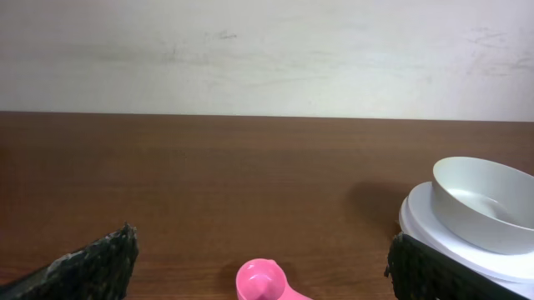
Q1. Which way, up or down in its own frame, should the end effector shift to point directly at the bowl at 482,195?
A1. down

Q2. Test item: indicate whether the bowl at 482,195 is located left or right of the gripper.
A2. right

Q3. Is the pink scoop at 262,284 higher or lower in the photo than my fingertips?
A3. lower

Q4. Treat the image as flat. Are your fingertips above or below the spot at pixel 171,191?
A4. below

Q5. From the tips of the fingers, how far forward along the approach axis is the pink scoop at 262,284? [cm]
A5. approx. 10.6 centimetres

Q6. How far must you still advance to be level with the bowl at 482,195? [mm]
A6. approx. 203 millimetres

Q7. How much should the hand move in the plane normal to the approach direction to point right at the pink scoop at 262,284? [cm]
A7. left: 0.4 centimetres, down: 16.0 centimetres

